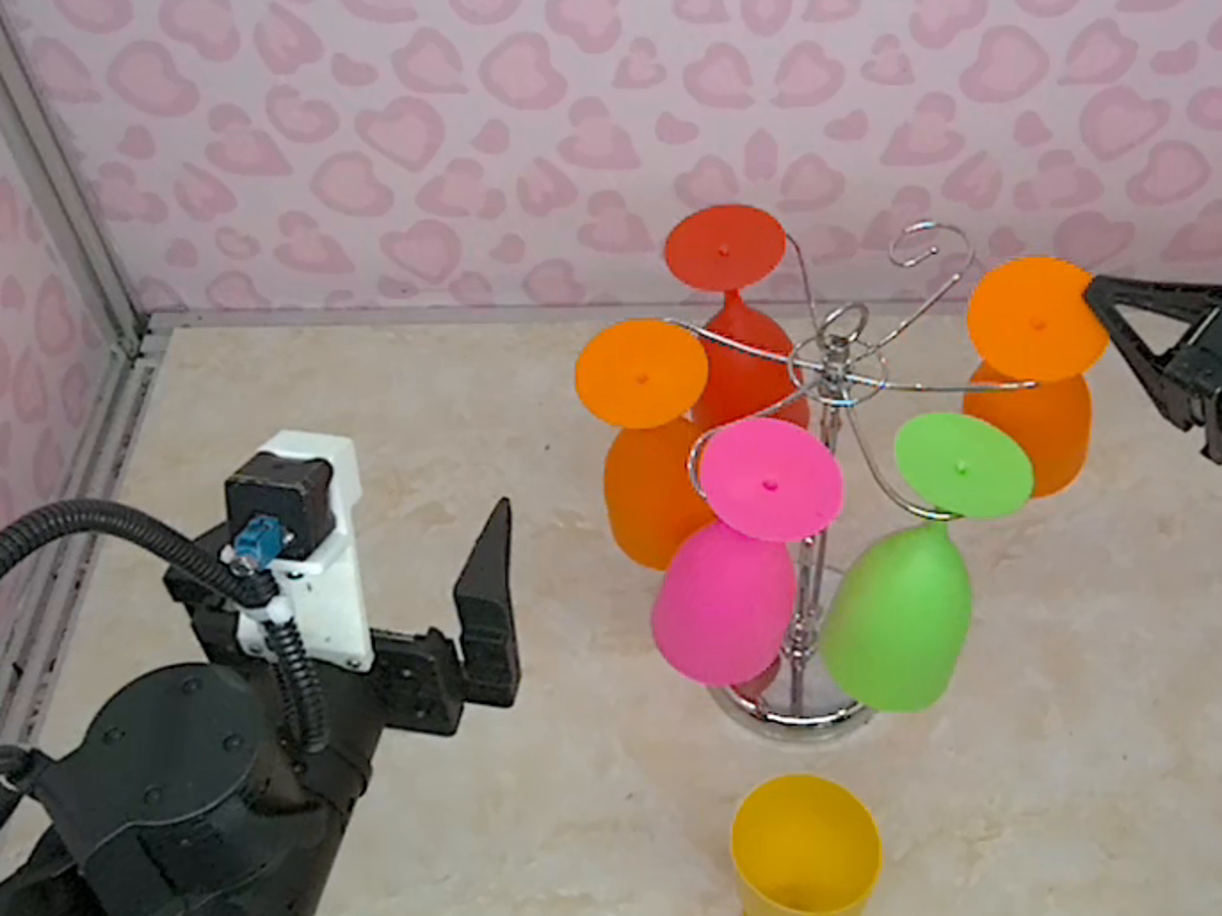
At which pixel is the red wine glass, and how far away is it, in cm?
(730, 249), 81.5 cm
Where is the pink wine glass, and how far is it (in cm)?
(771, 486), 68.9 cm
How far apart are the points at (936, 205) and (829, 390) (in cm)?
47.6
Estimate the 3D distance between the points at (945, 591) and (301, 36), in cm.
67.1
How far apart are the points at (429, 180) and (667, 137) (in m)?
0.211
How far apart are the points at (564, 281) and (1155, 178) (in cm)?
53.5
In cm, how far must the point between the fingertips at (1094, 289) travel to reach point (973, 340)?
7.2
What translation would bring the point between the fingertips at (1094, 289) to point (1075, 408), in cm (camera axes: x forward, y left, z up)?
9.9, -1.8, -6.3
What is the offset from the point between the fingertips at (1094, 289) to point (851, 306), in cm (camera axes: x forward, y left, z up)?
1.3, 12.9, -0.8
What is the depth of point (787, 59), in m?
1.067
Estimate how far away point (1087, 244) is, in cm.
121.0
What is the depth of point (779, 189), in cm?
116.2
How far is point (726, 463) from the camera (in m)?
0.691
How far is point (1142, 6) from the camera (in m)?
1.032
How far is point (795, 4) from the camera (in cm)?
103.6
